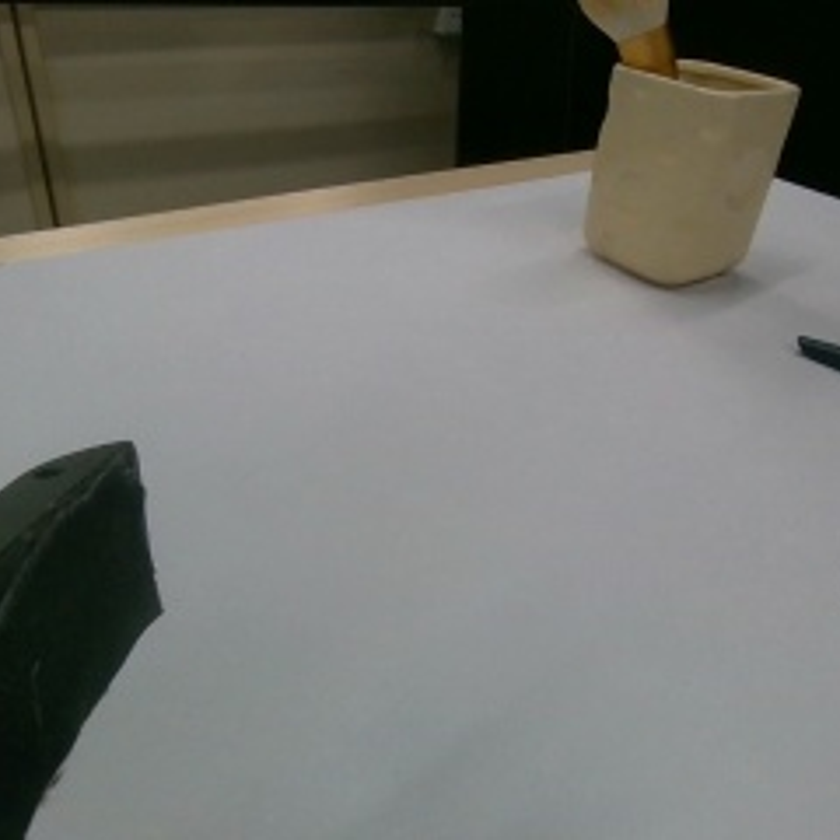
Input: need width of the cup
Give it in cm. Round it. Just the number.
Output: 10
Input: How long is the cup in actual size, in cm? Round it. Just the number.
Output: 14
